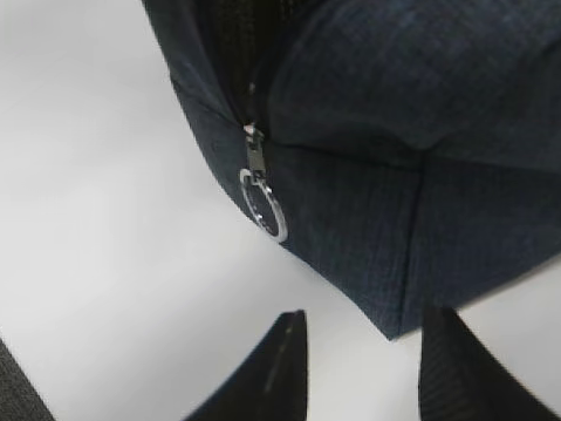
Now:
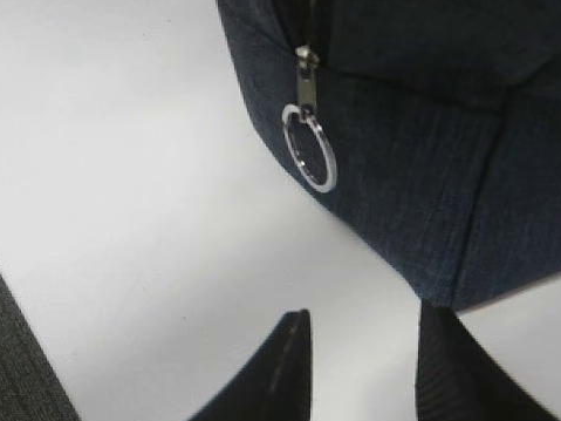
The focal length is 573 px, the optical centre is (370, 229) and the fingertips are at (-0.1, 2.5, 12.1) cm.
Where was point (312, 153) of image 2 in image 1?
[265, 209]
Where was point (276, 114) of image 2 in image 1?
[234, 175]
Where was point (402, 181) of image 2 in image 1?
[345, 227]
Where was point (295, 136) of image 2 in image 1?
[251, 194]
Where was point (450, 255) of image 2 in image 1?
[393, 286]
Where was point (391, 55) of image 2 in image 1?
[321, 132]
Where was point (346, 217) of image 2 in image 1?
[302, 258]
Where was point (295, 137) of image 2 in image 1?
[252, 195]
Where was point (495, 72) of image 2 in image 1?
[409, 140]
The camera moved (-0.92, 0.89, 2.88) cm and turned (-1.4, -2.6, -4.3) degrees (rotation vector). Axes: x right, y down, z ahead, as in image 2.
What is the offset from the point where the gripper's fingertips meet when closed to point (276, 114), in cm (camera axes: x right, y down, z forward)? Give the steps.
Match in image 1: (234, 175)
Lens distortion: small
Without the rotation = (234, 175) rotated by (1.4, 2.6, 4.3) degrees = (266, 152)
Parallax in y = 152 − 114 = 38 px
Pixels from centre = 152 − 229 = -77 px
Depth = (focal length × move down − pixels from centre × move ahead) / parallax = (573 × 0.89 − (-77) × 2.88) / 38 = (509.97 − (-221.76)) / 38 = 731.73 / 38 = 19.3 cm
Right of the camera = (x − centre x) × depth / focal length = (276 − 370) × 19.3 / 573 = -3.2 cm
Down from the camera = (y − centre y) × depth / focal length = (114 − 229) × 19.3 / 573 = -3.9 cm
Offset = (right, down, depth) − fingertips = (-3.2, -3.9, 19.3) − (-0.1, 2.5, 12.1) = (-3.1, -6.4, 7.2) cm
Between the fingers? no
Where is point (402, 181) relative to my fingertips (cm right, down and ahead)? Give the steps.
Match in image 1: (345, 227)
Lens distortion: small
Without the rotation = (345, 227) rotated by (1.4, 2.6, 4.3) degrees = (372, 212)
Parallax in y = 212 − 181 = 31 px
Pixels from centre = 212 − 229 = -17 px
Depth = (focal length × move down − pixels from centre × move ahead) / parallax = (573 × 0.89 − (-17) × 2.88) / 31 = (509.97 − (-48.96)) / 31 = 558.93 / 31 = 18.0 cm
Right of the camera = (x − centre x) × depth / focal length = (402 − 370) × 18.0 / 573 = 1.0 cm
Down from the camera = (y − centre y) × depth / focal length = (181 − 229) × 18.0 / 573 = -1.5 cm
Offset = (right, down, depth) − fingertips = (1.0, -1.5, 18.0) − (-0.1, 2.5, 12.1) = (1.1, -4.0, 5.9) cm
Between the fingers? no
